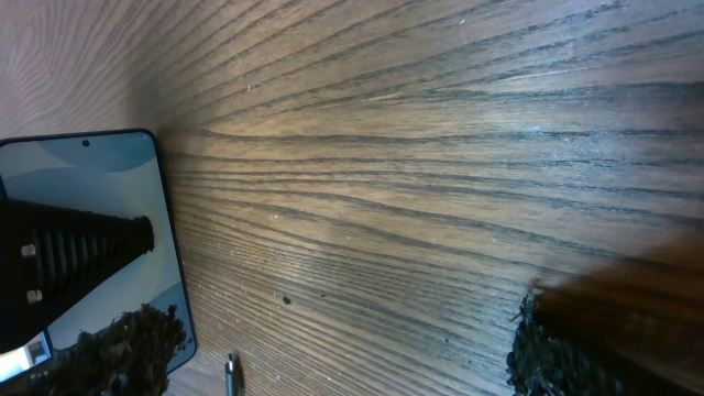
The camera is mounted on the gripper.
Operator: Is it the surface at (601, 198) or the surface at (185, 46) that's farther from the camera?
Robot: the surface at (185, 46)
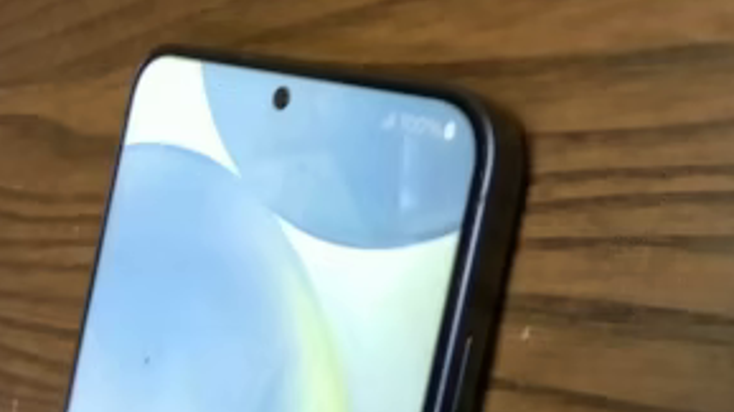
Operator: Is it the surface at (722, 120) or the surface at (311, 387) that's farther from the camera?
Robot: the surface at (311, 387)
